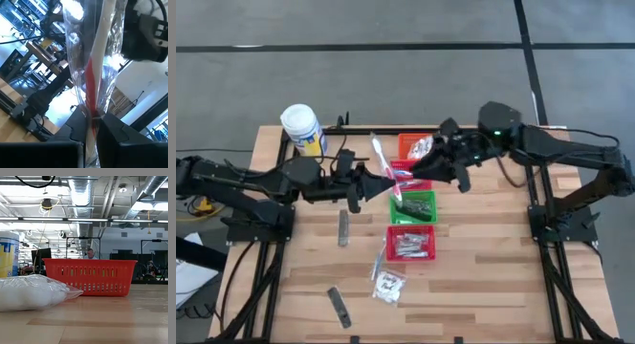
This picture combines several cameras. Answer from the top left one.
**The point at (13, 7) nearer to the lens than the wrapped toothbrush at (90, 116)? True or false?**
false

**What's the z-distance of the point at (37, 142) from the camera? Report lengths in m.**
I'd estimate 0.608 m.

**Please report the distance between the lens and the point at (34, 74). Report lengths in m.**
About 2.800 m.

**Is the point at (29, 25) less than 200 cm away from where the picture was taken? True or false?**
false

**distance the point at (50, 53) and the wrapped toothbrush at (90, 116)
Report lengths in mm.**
2002 mm

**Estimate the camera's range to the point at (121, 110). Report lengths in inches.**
186.9 in or so.

